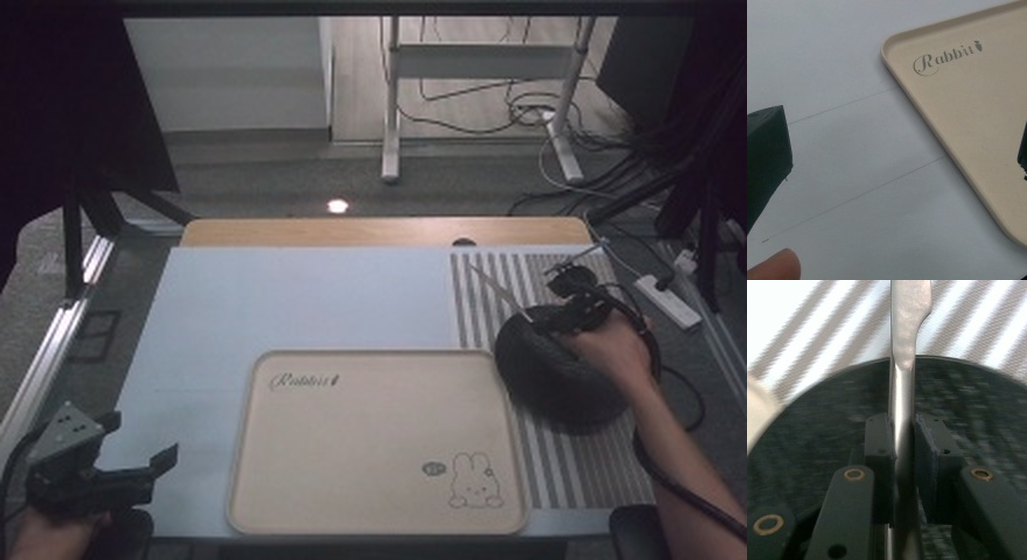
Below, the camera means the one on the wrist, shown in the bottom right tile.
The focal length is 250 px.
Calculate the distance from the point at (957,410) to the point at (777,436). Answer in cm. 9.9 cm
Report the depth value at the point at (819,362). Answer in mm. 165 mm
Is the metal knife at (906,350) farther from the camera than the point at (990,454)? no
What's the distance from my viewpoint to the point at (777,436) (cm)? 13.6 cm
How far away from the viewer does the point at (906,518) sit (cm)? 8.6 cm
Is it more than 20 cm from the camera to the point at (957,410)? no
